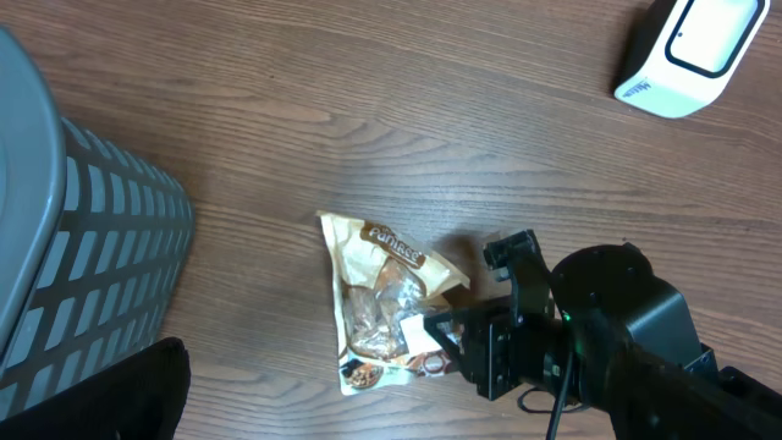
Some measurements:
gripper advance to level with the packet ... 10.4 inches
